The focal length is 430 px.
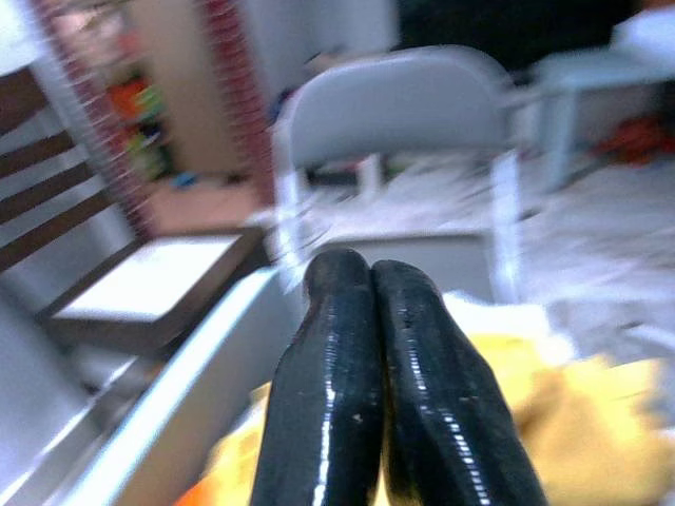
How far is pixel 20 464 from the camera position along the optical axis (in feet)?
3.063

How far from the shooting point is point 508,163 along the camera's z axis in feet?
2.510

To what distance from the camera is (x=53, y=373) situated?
999mm

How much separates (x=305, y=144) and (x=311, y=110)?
6.9cm

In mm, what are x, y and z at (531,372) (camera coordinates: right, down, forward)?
(108, 69, 244)

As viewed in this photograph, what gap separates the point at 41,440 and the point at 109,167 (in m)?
0.672

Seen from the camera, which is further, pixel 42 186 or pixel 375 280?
pixel 42 186

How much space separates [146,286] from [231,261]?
182mm

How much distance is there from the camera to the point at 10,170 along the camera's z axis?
2.896 ft

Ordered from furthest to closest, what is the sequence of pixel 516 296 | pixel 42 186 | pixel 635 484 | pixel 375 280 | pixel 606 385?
1. pixel 42 186
2. pixel 516 296
3. pixel 606 385
4. pixel 635 484
5. pixel 375 280

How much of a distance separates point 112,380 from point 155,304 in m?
0.437

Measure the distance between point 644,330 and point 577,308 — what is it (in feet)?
0.549

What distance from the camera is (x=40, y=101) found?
970mm

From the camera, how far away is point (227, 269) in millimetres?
862

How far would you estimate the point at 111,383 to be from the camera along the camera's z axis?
3.571 ft

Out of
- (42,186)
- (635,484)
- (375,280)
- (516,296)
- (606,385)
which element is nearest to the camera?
(375,280)

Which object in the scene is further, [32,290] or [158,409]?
[32,290]

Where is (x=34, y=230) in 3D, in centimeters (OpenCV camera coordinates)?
(-64.6, -4.5, 89.9)

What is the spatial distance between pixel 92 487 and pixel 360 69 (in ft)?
2.560

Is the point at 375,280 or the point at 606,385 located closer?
the point at 375,280

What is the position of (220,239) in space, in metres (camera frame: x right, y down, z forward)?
(-0.274, -0.028, 0.978)

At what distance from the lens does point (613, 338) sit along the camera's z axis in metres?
1.079

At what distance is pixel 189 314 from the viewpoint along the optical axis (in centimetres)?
76.7
